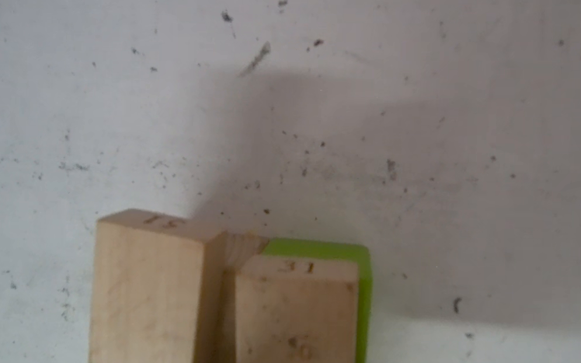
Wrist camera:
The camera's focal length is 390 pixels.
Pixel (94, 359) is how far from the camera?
3.3 inches
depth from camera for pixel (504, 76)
4.2 inches
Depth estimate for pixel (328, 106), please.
4.5 inches
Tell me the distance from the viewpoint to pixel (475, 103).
4.3 inches
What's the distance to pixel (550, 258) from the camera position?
4.3 inches
